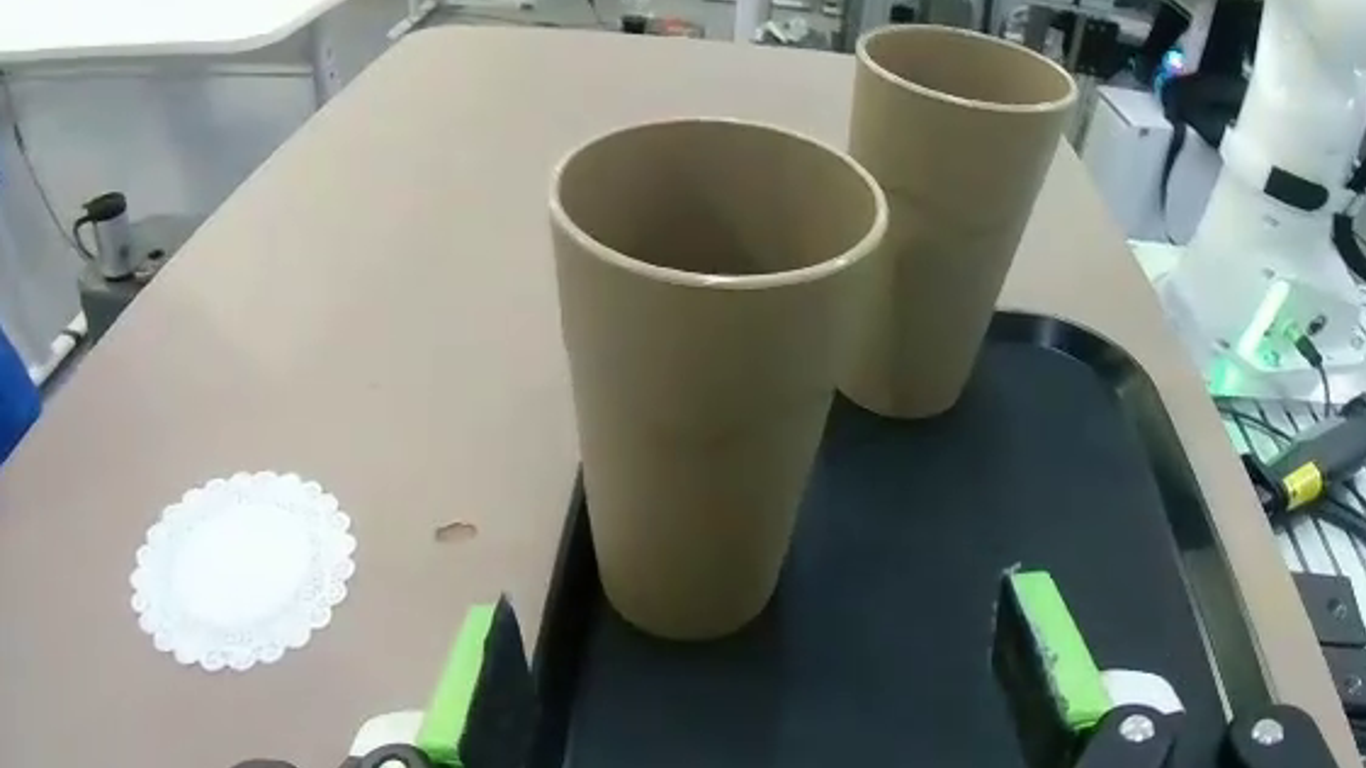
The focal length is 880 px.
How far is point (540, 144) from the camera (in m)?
0.579
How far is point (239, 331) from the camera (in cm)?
39.0
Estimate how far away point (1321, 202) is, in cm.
61.2
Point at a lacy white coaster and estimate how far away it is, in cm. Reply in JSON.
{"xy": [246, 562], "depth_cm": 28.4}
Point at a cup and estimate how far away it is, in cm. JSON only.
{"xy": [715, 244], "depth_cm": 26.8}
